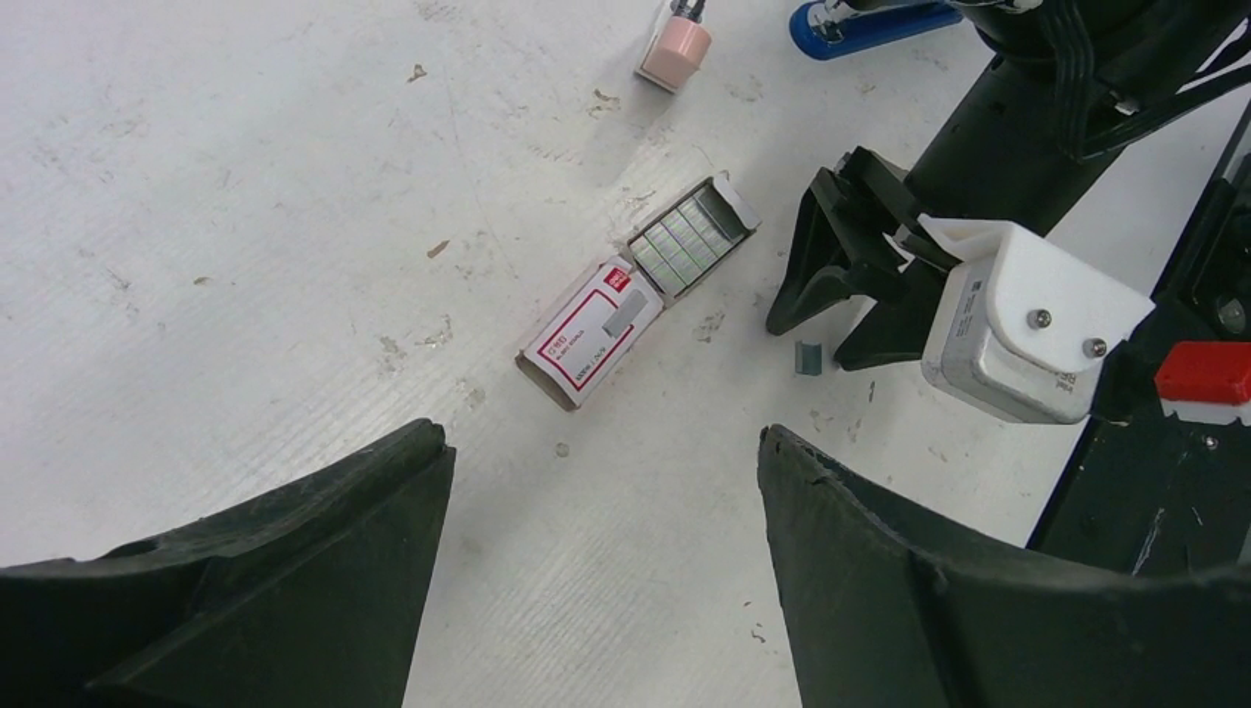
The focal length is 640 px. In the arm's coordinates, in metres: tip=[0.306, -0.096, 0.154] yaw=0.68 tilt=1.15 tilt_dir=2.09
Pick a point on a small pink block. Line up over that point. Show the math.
Small pink block: pixel (676, 47)
Where the gripper would land: (506, 474)
Offset right in the picture: about 0.056 m
Offset up in the picture: about 0.186 m
Picture right, in the arm's axes = (cos(yaw), sin(yaw)) = (cos(0.68), sin(0.68)) = (0.778, 0.629)
Picture up, in the arm's axes = (-sin(yaw), cos(yaw)) = (-0.629, 0.778)
Move = offset right * picture right + offset up * picture up = 0.056 * (0.778, 0.629) + 0.186 * (-0.629, 0.778) = (-0.073, 0.180) m
New position = tip + move = (0.306, -0.096) + (-0.073, 0.180) = (0.233, 0.084) m
Distance to move = sqrt((-0.073)^2 + 0.180^2) = 0.194 m
Lined up already (within 0.02 m)? 0.194 >= 0.02, so no
